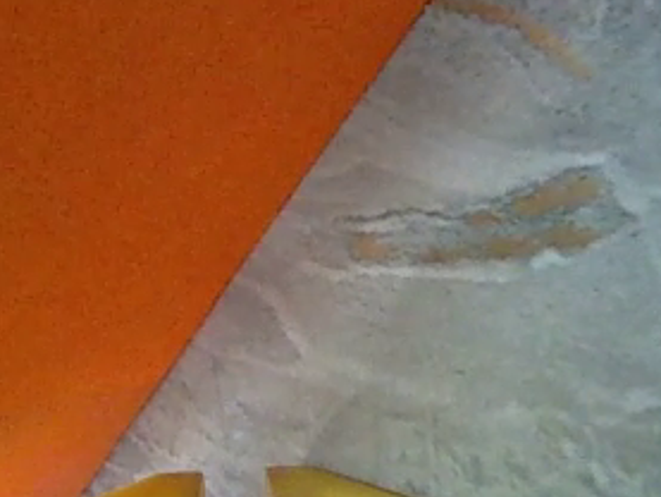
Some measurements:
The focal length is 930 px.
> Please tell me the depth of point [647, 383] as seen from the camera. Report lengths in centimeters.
About 6.9 cm.
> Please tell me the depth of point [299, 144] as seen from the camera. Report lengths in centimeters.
About 7.8 cm.
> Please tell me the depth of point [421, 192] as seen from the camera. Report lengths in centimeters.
About 7.5 cm.
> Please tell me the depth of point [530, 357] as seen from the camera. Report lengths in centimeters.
About 7.4 cm.
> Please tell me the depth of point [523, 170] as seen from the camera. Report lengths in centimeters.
About 6.9 cm.
